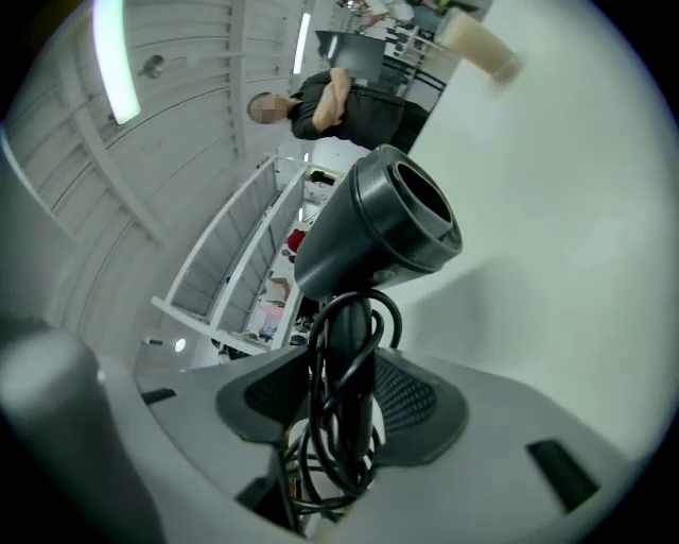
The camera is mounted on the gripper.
Find the distance between pixel (215, 285) and pixel (286, 130). Use cm. A rough figure will do.
Answer: About 398 cm
What is the Euclidean distance between pixel (468, 154) and pixel (357, 155)? Use cm. A rough figure will do.
Answer: About 555 cm
I need the actual distance from pixel (192, 233) to pixel (471, 155), not the on-screen one. Use cm. A rough figure will do.
Answer: About 276 cm
